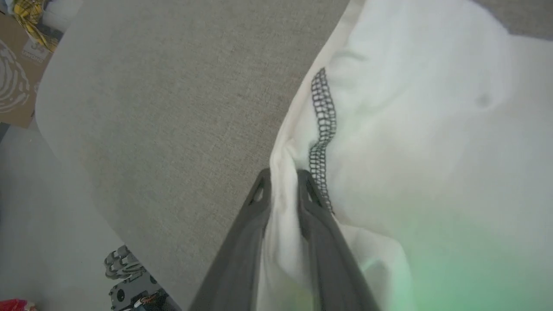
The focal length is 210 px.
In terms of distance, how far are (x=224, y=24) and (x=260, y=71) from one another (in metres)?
0.068

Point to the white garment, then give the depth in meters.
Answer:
[410,130], 0.107 meters

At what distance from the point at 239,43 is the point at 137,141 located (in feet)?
0.436

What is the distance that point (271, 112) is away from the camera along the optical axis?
0.480ft

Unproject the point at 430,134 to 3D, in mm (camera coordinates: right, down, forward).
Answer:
(80, -10, 109)

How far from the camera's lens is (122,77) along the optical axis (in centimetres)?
23.6

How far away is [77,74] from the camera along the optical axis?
0.947ft

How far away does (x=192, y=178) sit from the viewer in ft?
0.538

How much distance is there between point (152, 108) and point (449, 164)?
0.231 meters

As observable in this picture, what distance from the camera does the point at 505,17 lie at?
0.106 metres

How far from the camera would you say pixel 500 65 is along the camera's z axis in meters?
0.104

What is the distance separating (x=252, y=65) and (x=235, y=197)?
3.90 inches

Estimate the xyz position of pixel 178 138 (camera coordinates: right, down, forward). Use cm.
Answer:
(-8.2, -1.3, 17.8)

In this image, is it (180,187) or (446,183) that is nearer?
(446,183)

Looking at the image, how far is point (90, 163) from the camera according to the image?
23.7 cm

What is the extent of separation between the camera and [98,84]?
0.256m

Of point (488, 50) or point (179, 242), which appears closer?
point (488, 50)

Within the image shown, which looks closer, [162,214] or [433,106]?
[433,106]
